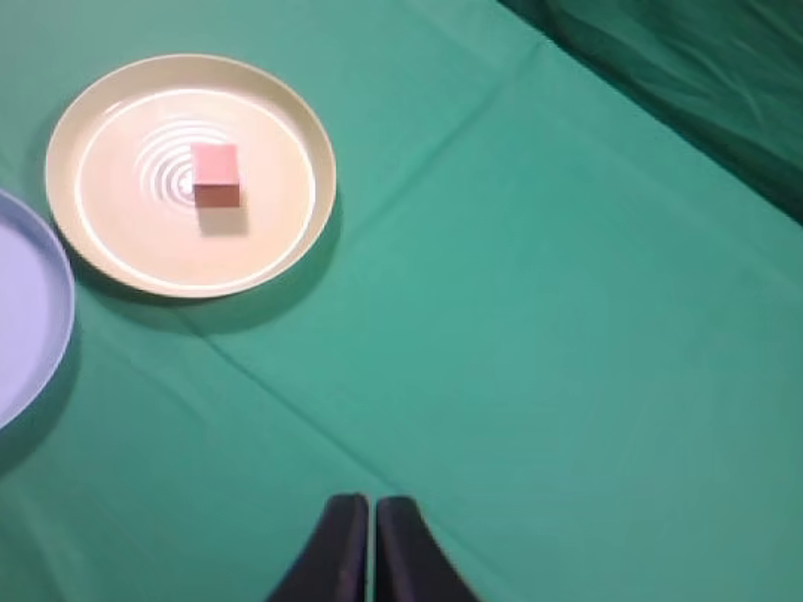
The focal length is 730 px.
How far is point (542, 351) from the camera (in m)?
0.491
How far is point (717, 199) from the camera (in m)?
0.549
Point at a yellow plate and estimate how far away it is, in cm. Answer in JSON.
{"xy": [119, 189], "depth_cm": 48.9}
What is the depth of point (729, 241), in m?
0.537
